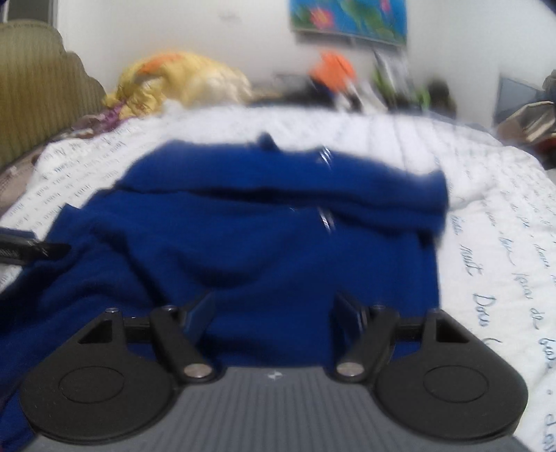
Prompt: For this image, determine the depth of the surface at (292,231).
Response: 22.6 cm

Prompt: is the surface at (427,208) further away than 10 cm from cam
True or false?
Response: true

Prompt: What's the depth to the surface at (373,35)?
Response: 186.5 cm

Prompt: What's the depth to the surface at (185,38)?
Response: 170.1 cm

